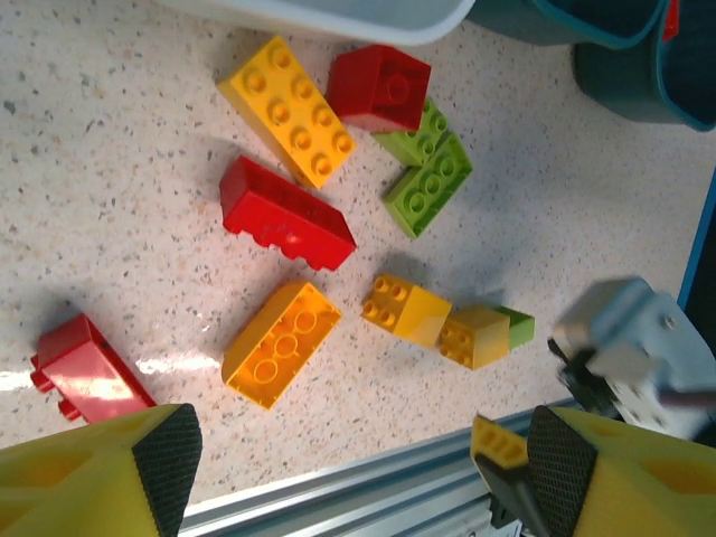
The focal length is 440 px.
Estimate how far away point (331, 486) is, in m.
0.295
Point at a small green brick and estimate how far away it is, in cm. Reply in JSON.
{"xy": [408, 145], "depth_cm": 24.1}
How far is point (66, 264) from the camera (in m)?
0.178
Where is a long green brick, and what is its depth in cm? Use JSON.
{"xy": [520, 321], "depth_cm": 32.9}
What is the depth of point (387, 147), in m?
0.251
